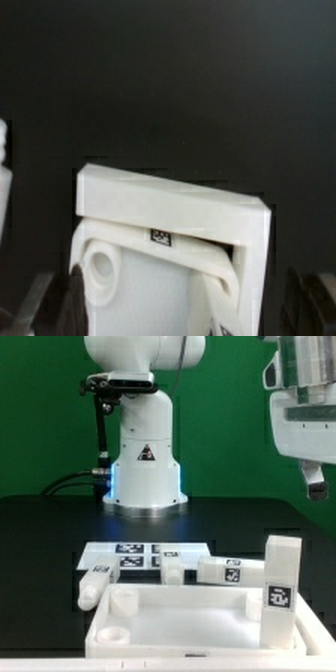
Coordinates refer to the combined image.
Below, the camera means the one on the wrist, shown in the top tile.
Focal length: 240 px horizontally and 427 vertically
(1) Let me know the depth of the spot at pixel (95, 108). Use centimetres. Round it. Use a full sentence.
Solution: Seen from the camera, the spot at pixel (95, 108) lies at a depth of 23 cm.
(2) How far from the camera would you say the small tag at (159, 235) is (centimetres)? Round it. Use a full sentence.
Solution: The z-distance from the camera to the small tag at (159, 235) is 21 cm.
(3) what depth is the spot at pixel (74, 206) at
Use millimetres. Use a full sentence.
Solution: From the viewpoint of this photo, the spot at pixel (74, 206) is 233 mm away.
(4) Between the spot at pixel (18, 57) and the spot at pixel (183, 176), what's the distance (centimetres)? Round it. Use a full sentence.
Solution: The vector from the spot at pixel (18, 57) to the spot at pixel (183, 176) has a length of 17 cm.
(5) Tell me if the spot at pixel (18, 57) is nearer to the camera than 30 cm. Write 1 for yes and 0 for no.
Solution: 1
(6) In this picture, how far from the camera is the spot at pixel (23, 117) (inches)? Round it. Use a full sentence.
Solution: The spot at pixel (23, 117) is at a depth of 9 in.
